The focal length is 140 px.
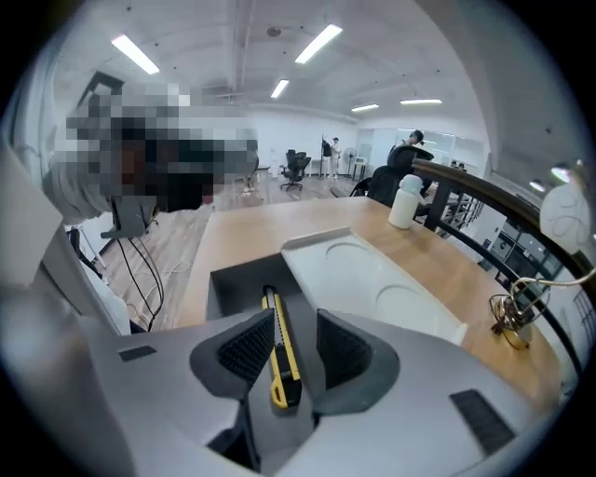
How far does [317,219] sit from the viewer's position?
0.47 m

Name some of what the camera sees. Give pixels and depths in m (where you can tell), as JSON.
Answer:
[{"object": "box", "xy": [233, 279], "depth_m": 0.209}, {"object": "utility knife", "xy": [280, 359]}]

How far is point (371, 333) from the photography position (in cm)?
6.3

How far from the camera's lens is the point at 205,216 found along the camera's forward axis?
7.653 ft

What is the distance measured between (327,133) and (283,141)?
1665 mm

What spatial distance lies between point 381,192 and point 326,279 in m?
0.82

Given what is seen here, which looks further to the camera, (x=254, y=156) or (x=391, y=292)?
(x=391, y=292)

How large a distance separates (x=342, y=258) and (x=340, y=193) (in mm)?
1120

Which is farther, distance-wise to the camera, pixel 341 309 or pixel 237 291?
pixel 237 291

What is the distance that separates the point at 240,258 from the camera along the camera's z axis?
300 mm

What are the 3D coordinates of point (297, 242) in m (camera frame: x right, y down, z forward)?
(0.001, 0.004, 0.218)

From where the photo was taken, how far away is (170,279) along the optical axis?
1121 mm

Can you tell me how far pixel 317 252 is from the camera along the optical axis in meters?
0.21

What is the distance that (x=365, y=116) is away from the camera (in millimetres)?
4010

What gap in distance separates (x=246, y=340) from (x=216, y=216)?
51.9 cm

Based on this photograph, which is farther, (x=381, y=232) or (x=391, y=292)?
(x=381, y=232)

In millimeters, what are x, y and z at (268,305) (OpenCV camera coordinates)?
(-41, 95, 192)

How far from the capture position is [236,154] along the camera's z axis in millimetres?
103
